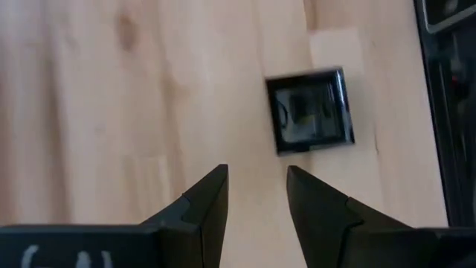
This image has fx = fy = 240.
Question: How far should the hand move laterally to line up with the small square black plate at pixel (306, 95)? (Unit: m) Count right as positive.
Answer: 0.045

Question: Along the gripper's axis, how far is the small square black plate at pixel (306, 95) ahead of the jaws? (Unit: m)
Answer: 0.104

